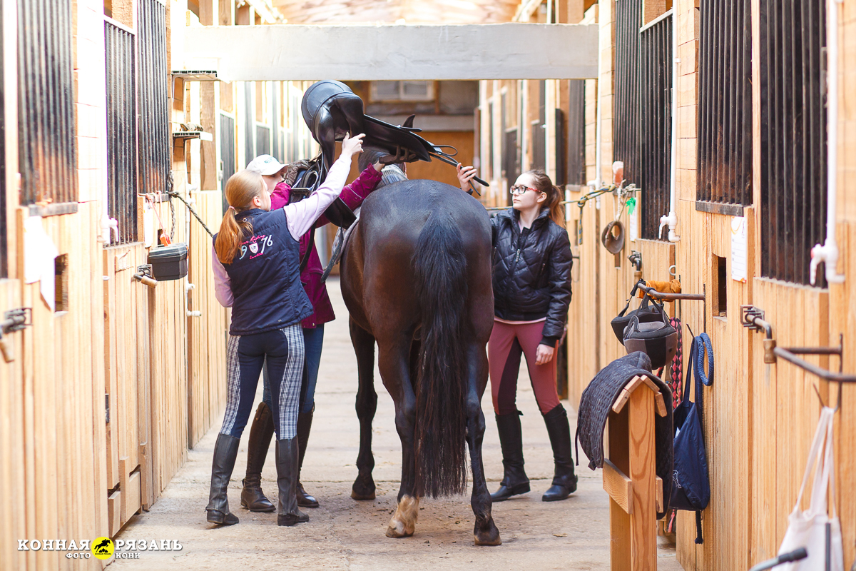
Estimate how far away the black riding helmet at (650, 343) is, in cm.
611.3
